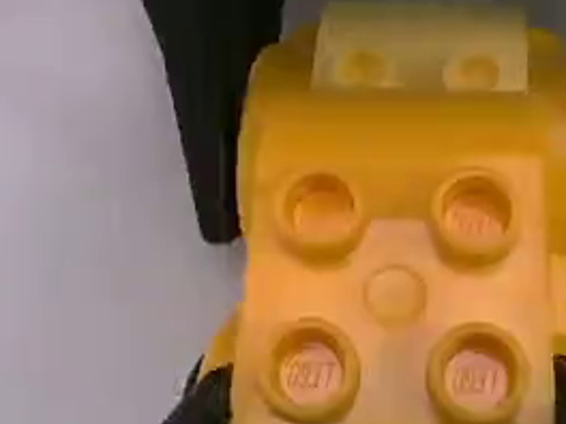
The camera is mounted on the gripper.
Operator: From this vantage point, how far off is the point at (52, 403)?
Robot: The point at (52, 403) has a depth from the camera of 15.3cm.
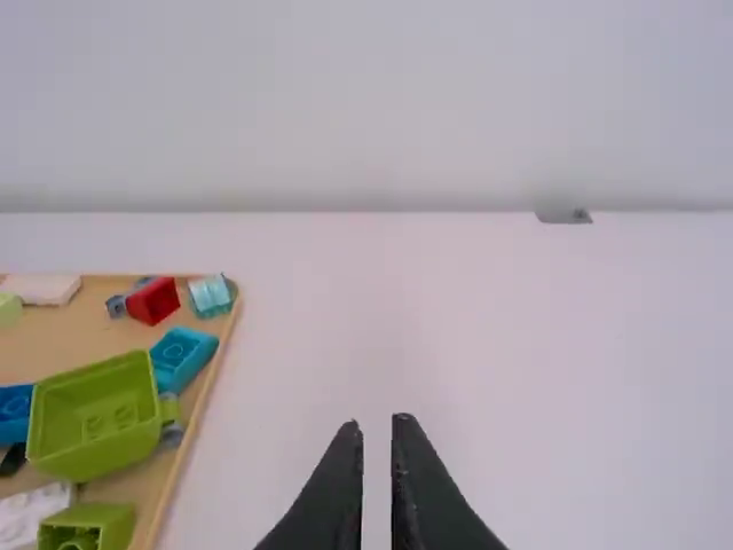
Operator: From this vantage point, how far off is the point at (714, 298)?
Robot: The point at (714, 298) has a depth from the camera of 42.1cm.
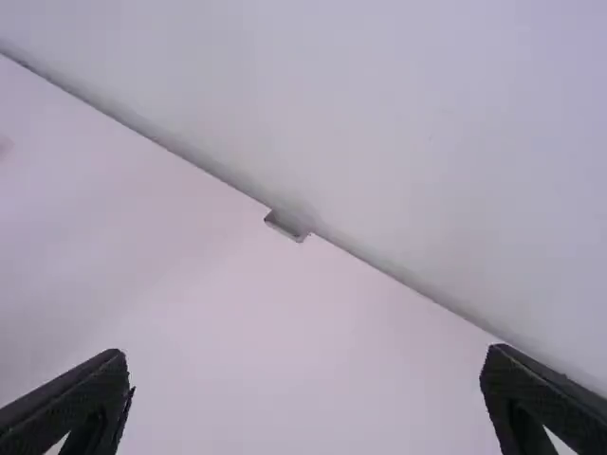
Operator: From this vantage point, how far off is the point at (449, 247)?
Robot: The point at (449, 247) has a depth from the camera of 47.8cm.
